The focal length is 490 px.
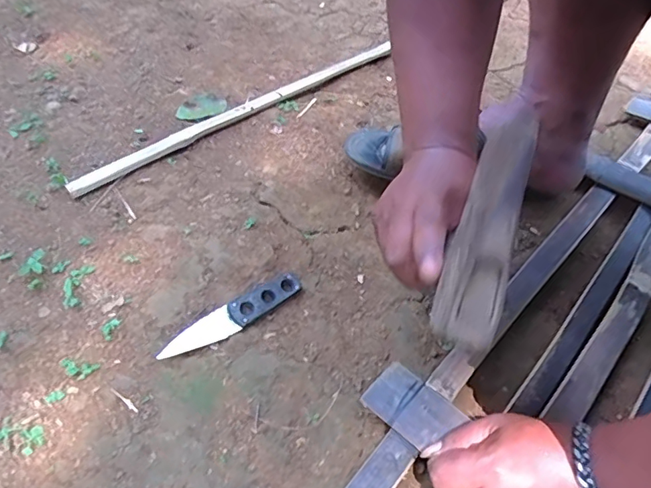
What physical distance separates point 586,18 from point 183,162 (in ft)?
1.55

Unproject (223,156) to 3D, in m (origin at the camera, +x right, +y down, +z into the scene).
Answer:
(-0.137, -0.117, 0.656)

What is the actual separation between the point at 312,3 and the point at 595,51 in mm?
639

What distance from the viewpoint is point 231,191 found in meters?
0.61

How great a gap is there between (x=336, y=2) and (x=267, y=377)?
820mm

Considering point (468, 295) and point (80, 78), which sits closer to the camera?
point (468, 295)

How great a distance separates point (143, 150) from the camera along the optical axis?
627 mm

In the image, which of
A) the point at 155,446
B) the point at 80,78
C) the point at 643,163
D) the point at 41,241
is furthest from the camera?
the point at 80,78

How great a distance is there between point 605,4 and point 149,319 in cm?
52.2

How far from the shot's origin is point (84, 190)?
584mm

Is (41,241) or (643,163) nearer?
(41,241)

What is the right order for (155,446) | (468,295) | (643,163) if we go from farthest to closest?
(643,163), (155,446), (468,295)

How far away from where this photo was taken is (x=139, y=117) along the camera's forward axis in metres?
0.70

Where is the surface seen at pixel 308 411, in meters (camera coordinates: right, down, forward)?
(-0.015, 0.150, 0.442)

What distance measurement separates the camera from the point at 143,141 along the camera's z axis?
0.67m

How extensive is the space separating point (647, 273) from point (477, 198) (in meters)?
0.36

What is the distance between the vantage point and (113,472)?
0.39 metres

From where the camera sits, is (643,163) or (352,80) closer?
(643,163)

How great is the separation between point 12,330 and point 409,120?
43.2 cm

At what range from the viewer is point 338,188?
24.77 inches

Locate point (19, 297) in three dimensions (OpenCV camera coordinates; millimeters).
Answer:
(-320, 56, 498)

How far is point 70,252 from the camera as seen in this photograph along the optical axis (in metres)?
0.54

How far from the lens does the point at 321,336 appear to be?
1.618 ft
